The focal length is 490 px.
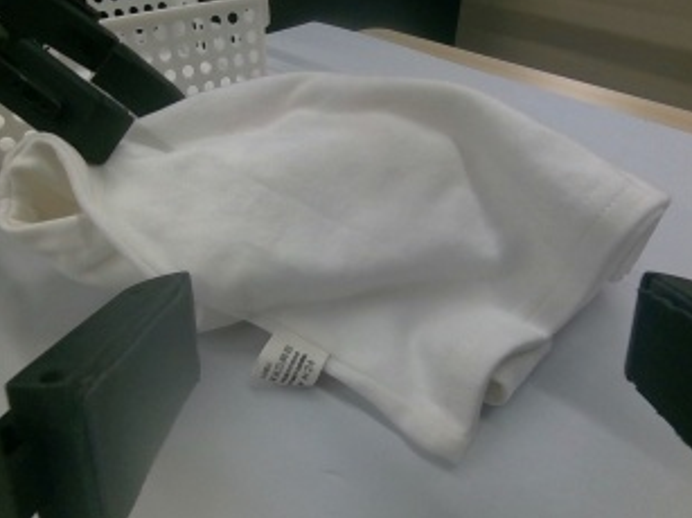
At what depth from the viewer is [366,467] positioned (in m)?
0.158

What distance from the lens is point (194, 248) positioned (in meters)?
0.173

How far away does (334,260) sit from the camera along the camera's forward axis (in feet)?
0.584

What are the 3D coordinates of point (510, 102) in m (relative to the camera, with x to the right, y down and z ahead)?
(0.130, -0.124, 0.381)

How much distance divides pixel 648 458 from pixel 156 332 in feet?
0.520

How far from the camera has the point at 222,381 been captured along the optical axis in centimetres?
18.5

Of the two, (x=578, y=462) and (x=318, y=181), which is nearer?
(x=578, y=462)

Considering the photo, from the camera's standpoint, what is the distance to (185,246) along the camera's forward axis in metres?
0.173

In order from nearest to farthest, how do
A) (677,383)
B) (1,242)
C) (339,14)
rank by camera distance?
(677,383)
(1,242)
(339,14)

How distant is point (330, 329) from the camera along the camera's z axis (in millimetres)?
185

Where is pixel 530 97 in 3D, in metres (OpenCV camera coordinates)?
(0.149, -0.129, 0.387)

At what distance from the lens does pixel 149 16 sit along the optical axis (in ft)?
1.070

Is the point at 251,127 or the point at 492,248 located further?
the point at 251,127

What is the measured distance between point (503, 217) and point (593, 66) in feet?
4.574

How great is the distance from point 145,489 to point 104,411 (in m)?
0.111

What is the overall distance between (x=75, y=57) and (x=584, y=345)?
259 millimetres

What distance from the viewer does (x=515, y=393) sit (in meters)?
0.174

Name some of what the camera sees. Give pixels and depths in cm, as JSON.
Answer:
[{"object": "cloth", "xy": [341, 217], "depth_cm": 18.4}, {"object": "small label", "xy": [291, 361], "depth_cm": 18.1}]
